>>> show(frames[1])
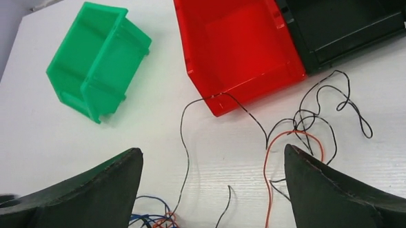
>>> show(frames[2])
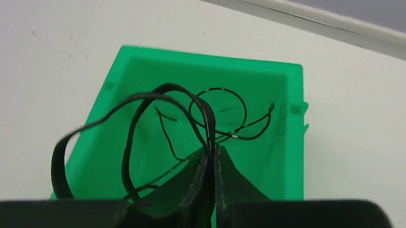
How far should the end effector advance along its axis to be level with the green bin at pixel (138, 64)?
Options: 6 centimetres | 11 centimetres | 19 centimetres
6 centimetres
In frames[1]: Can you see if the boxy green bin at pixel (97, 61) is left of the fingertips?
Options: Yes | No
Yes
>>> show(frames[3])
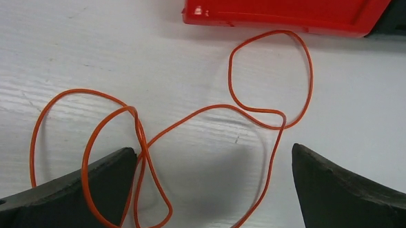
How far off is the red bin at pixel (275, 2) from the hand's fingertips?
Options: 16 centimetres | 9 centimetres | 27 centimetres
9 centimetres
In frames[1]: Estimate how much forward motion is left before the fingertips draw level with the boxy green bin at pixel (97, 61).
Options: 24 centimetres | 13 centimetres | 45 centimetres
24 centimetres
